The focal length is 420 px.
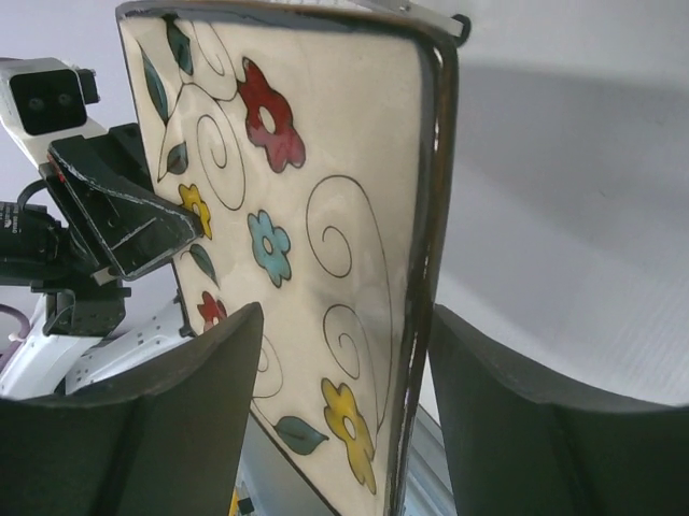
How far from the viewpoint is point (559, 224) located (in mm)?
265

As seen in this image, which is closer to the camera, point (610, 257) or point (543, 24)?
point (610, 257)

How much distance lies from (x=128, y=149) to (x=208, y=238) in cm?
10.9

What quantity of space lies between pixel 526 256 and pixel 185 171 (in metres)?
0.223

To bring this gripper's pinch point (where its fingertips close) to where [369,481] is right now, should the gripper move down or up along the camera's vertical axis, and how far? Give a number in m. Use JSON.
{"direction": "down", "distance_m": 0.068}

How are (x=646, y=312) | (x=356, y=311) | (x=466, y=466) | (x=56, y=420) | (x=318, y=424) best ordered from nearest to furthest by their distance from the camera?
(x=56, y=420) → (x=466, y=466) → (x=356, y=311) → (x=318, y=424) → (x=646, y=312)

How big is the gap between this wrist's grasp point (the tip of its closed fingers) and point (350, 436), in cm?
5.4

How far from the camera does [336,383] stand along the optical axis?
0.521ft

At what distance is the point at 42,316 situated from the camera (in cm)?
41.2

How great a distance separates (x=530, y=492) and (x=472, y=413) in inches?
0.99

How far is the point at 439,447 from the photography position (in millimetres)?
369

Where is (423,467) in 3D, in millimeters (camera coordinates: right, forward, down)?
(72, 386, 188)

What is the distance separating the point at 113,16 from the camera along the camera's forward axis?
1.932ft

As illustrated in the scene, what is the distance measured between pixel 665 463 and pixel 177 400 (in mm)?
69

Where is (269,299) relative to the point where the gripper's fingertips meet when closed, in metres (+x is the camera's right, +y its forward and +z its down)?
(-0.031, 0.029, -0.002)

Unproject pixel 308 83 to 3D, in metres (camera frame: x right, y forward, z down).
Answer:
(-0.010, 0.113, -0.049)

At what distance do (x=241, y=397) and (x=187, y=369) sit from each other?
35mm

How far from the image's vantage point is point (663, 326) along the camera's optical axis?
0.714 feet

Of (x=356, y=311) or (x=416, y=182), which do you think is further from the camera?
(x=356, y=311)

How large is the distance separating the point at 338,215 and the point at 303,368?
8.1 cm

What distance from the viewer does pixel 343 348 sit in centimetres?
14.6

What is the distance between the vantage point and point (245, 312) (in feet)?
0.425

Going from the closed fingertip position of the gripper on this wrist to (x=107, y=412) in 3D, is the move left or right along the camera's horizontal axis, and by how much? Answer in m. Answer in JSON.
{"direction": "left", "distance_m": 0.029}

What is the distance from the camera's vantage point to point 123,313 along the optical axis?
0.405m

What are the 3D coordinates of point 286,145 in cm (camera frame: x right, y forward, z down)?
(-1.9, 13.2, -3.7)

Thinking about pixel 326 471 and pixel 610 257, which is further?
pixel 610 257

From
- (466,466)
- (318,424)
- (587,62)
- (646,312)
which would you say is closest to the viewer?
(466,466)
